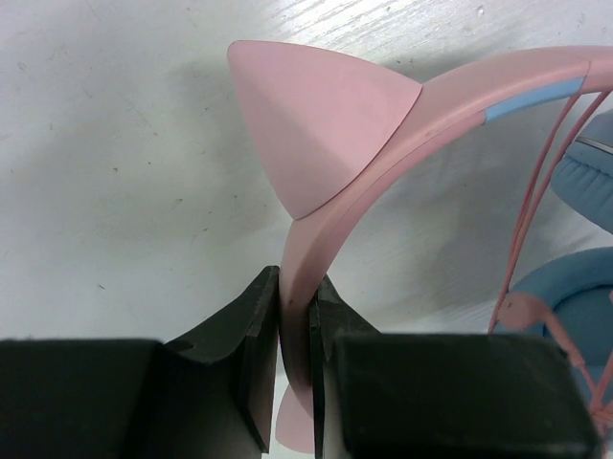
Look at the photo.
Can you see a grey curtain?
no
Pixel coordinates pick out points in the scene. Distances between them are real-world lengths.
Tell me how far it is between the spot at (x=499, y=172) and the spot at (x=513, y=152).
approx. 1.1 centimetres
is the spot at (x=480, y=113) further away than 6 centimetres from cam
yes
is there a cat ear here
yes
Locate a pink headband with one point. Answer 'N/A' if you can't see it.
(x=402, y=133)
